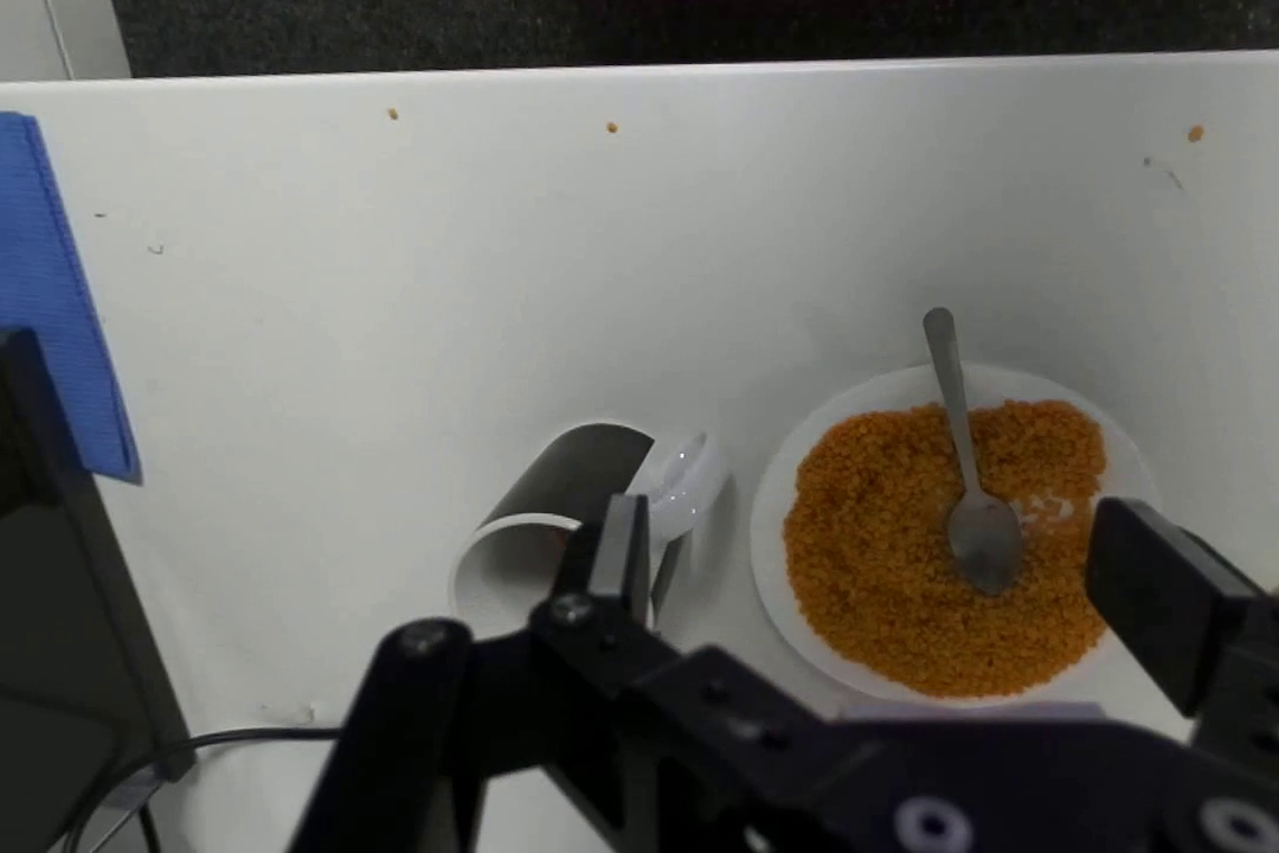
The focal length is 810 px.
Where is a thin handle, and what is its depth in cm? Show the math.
Position in the image: (936, 321)
Endpoints: (934, 308), (981, 494)
Apparent span = √((981 − 934)² + (494 − 308)²) = 192 px
Actual span ≈ 9.0 cm
Distance = focal length × actual span / apparent span = 810 × 9.0 / 192 = 38.0 cm
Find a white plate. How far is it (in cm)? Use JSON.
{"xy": [904, 389], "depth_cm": 36.9}
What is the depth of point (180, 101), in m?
0.37
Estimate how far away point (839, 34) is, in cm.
112.4
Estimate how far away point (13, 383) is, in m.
0.43
